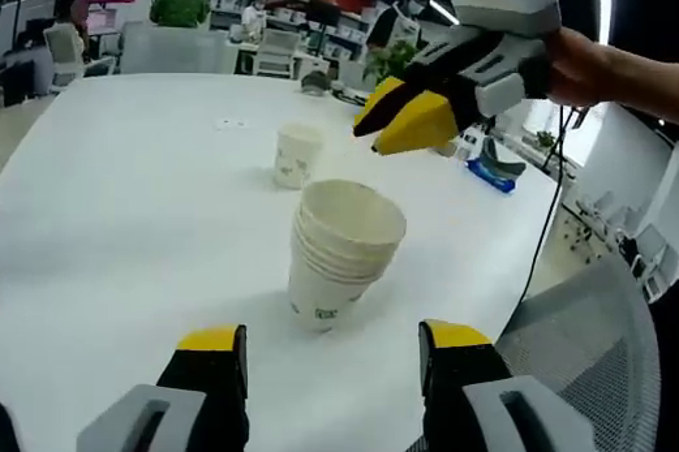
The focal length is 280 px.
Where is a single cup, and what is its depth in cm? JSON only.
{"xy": [297, 155], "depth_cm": 37.1}
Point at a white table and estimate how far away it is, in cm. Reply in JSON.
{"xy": [102, 185], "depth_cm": 28.2}
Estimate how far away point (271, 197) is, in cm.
38.1
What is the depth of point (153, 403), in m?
0.046
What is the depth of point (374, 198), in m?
0.213
